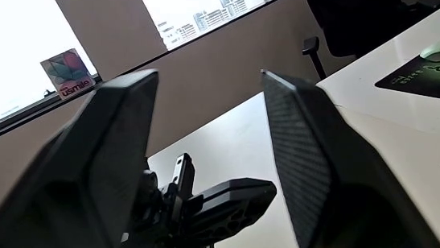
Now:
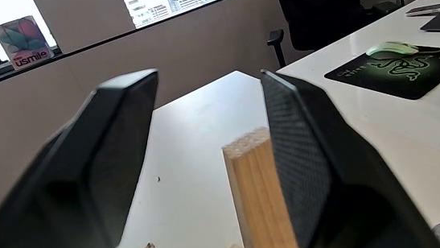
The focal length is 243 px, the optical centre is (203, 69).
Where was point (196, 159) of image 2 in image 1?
hidden
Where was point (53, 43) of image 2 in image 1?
[94, 72]
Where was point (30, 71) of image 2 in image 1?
[75, 99]
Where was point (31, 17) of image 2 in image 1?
[74, 49]
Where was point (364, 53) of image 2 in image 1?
[418, 56]
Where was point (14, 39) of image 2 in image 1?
[59, 71]
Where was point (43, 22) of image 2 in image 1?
[85, 53]
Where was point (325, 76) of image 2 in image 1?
[376, 84]
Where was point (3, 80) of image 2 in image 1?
[52, 110]
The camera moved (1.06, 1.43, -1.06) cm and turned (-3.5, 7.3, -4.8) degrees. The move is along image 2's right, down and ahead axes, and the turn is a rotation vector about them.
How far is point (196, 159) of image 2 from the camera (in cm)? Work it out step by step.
Same point in image 1: hidden, so can't triangulate
Estimated depth ≈ 55.6 cm
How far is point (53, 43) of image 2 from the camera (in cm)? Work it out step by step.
Same point in image 1: (94, 72)
Lens distortion: small
With the camera's turn undone = (94, 72) rotated by (3.5, -7.3, 4.8) degrees = (55, 46)
Parallax in y = 46 − 43 = 3 px, too small to triangulate
Estimated depth ≈ 164.2 cm
